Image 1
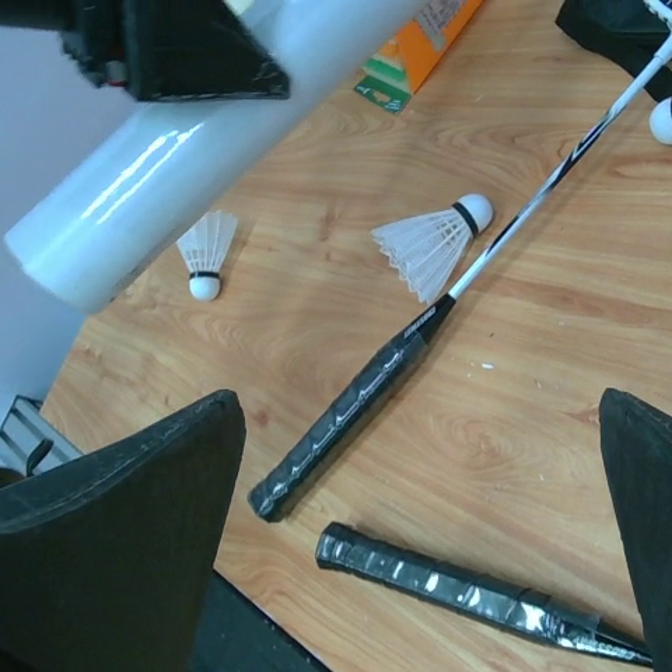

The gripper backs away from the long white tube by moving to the right.
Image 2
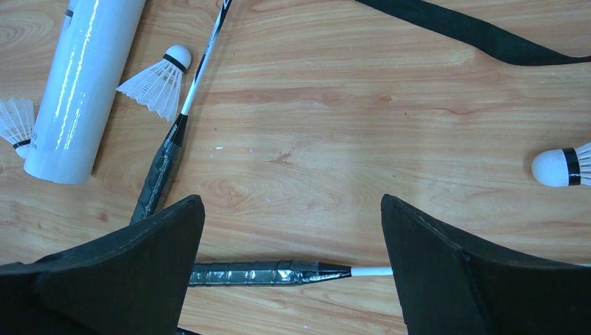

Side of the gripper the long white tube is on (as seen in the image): left
